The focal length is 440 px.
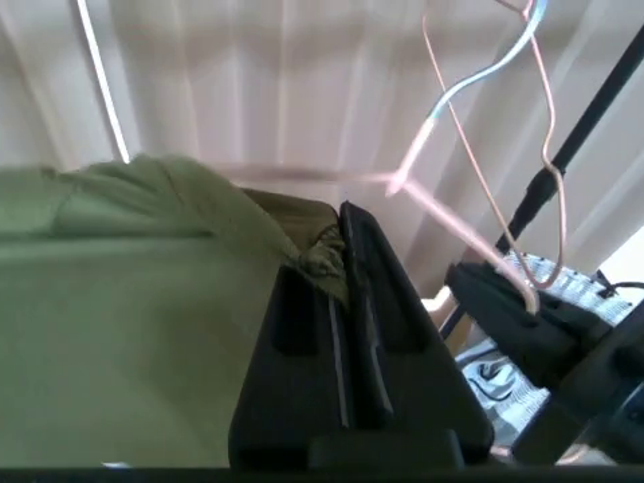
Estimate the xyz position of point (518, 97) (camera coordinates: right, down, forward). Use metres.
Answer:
(0.397, -0.294, 0.901)

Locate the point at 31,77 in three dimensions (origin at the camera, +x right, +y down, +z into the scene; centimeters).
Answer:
(-43.6, -24.7, 62.2)

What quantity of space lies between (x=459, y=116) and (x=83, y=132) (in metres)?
0.71

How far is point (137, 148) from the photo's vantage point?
0.77 meters

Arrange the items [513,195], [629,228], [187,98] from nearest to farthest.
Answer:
[187,98]
[513,195]
[629,228]

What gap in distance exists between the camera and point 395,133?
897 millimetres

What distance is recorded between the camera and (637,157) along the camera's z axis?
45.03 inches

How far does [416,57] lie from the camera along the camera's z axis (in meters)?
0.77

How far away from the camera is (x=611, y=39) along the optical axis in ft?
2.79

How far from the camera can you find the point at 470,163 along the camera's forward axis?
101.3 centimetres

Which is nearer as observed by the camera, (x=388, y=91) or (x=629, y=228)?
(x=388, y=91)

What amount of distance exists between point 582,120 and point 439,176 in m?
0.42

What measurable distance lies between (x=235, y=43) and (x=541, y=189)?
0.53 m

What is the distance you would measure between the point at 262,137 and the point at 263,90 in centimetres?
9.9

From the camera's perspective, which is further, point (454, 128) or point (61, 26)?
point (454, 128)

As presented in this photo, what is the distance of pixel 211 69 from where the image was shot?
27.27 inches

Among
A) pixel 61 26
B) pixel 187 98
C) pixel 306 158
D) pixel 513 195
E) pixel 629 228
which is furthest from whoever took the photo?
pixel 629 228

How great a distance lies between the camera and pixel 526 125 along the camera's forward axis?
96.8 cm

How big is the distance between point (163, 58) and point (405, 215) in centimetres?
68.2

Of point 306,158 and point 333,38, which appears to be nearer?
point 333,38

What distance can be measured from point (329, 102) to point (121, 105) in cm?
35.9

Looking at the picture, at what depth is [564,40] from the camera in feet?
2.70

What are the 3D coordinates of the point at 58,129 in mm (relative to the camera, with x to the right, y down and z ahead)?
(-442, -188, 700)
